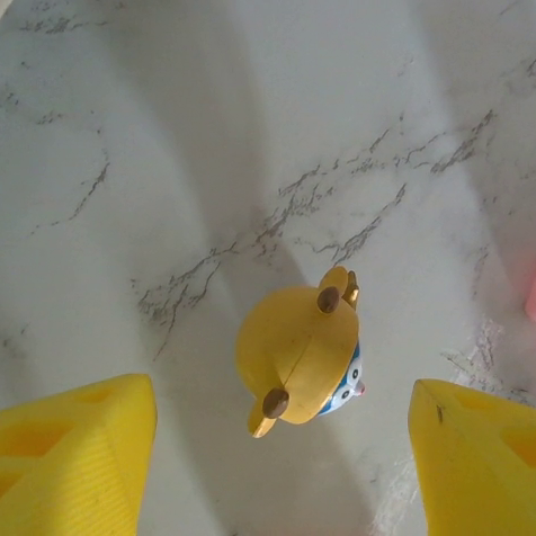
- How wide is the yellow-orange figurine at pixel (298, 358) from the gripper's point of view, in cm?
- about 2.7cm
- How far from the camera would you say the yellow-orange figurine at pixel (298, 358) is, in cm?
- about 8.7cm
